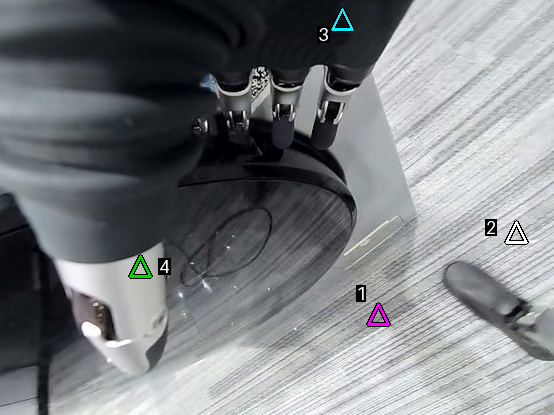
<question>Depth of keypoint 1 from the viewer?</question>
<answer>59 cm</answer>
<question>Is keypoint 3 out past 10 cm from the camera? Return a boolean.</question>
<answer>false</answer>
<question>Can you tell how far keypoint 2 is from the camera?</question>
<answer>52 cm</answer>
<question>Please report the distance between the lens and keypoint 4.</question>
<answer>7 cm</answer>
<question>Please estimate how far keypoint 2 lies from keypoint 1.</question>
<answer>29 cm</answer>
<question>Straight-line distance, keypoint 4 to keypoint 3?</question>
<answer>8 cm</answer>
